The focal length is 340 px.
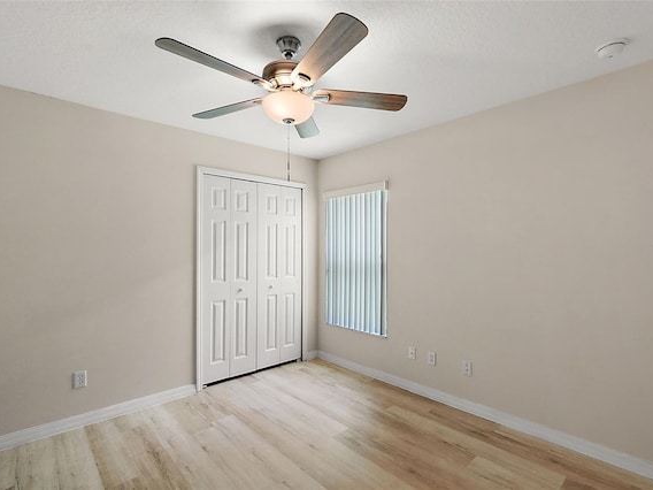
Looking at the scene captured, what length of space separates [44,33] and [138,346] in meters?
2.33

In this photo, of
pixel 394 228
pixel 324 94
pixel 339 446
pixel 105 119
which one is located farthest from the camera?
pixel 394 228

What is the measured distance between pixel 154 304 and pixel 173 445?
121 centimetres

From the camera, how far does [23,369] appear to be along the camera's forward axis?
247cm

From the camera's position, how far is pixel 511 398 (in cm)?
266

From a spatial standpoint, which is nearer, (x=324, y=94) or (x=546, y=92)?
(x=324, y=94)

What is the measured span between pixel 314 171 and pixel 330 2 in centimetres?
282

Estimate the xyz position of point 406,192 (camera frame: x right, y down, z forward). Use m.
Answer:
(0.81, -0.53, 3.42)

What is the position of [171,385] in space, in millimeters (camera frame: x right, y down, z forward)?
(-1437, 1310, 3167)

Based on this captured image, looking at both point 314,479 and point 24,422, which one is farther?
point 24,422

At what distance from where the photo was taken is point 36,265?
254cm

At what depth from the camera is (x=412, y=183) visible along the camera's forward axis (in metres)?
3.38

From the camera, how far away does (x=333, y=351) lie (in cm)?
417

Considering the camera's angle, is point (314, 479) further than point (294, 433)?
No

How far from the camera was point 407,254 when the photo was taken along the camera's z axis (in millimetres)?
3413

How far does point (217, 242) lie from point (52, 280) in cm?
137

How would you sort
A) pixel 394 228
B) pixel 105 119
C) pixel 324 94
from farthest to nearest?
pixel 394 228, pixel 105 119, pixel 324 94

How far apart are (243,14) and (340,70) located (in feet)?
2.37

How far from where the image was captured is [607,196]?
2.24m

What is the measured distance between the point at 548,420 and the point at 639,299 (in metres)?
1.05

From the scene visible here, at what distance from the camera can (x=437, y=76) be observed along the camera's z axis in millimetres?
2283

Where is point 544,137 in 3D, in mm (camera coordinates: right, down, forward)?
(1617, -797, 2518)

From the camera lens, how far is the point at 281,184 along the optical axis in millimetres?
4026
